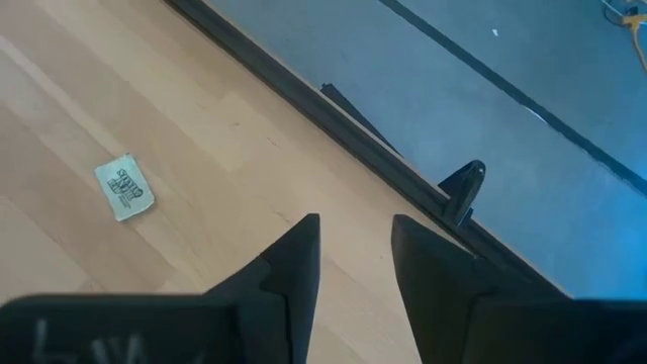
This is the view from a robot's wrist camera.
Q1. gripper axis vs the black frame rail at (333, 109): inside 20 mm?
A1. yes

Q2. If the hand keeps moving straight where it points, how far until the fingertips are level with the black frame rail at (333, 109)?
A2. approx. 249 mm

